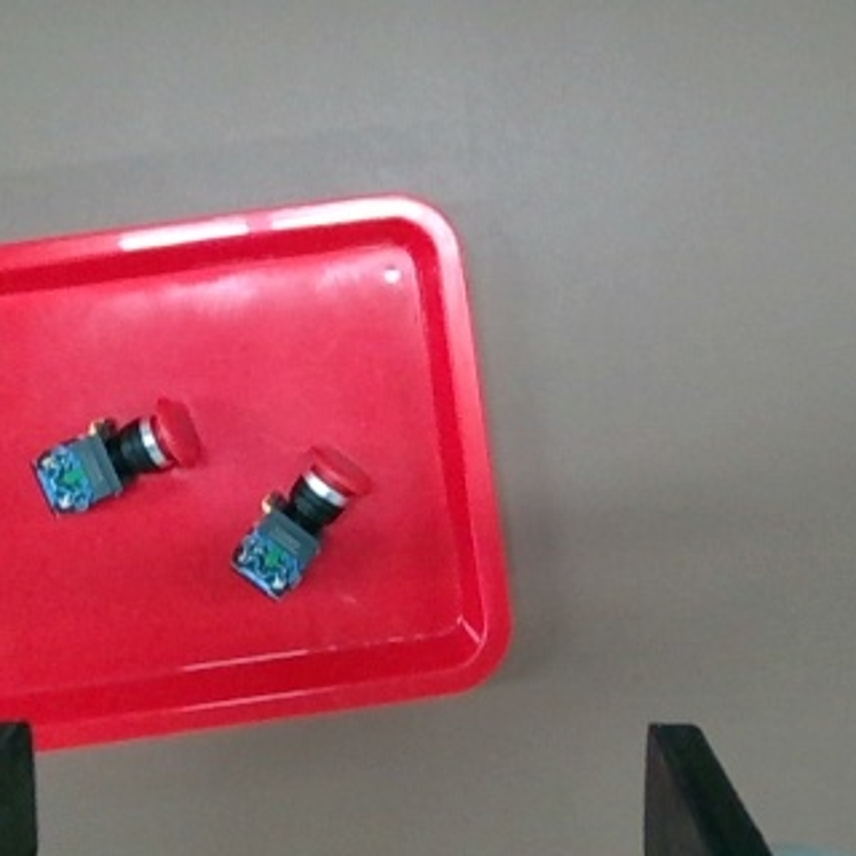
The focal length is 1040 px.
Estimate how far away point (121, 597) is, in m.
0.567
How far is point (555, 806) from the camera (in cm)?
57.6
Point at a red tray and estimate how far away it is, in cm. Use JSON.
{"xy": [308, 327], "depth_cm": 56.7}
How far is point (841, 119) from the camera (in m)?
0.572
